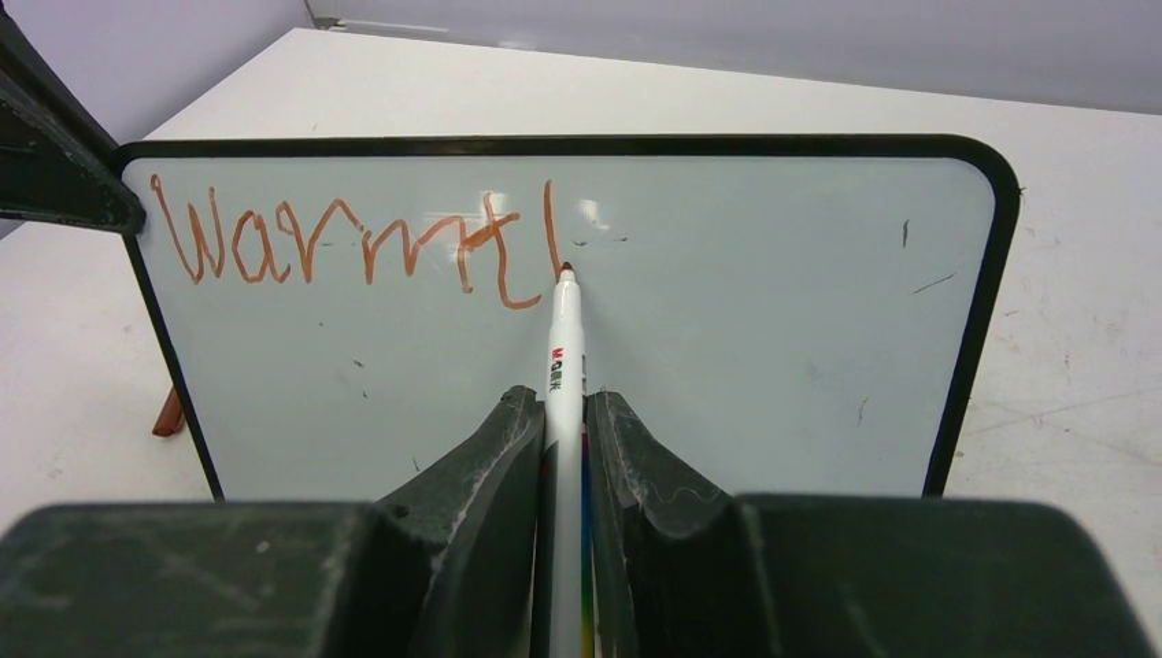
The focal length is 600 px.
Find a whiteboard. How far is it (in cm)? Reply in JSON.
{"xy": [788, 259], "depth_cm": 18.6}
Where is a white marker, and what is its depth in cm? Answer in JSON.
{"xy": [558, 602], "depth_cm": 9.6}
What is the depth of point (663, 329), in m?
0.202
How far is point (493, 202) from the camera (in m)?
0.195
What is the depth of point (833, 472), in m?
0.214
